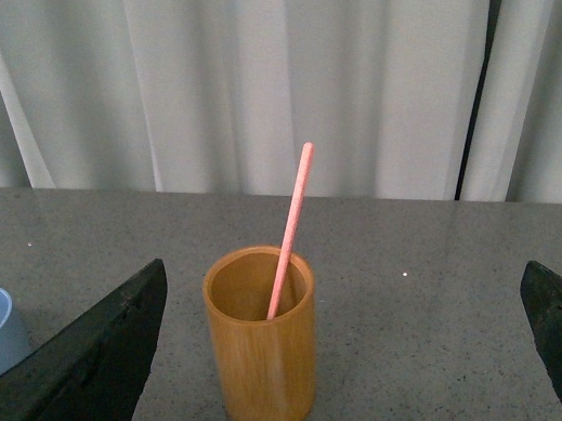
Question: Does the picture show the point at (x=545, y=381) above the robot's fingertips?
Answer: No.

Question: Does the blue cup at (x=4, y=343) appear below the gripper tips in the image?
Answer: Yes.

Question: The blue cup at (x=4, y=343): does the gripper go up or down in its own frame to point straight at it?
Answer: It's down.

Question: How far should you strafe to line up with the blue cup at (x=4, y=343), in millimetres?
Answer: Something like 228 millimetres left.

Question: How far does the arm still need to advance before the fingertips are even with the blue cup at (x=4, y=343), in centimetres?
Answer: 14 centimetres forward.

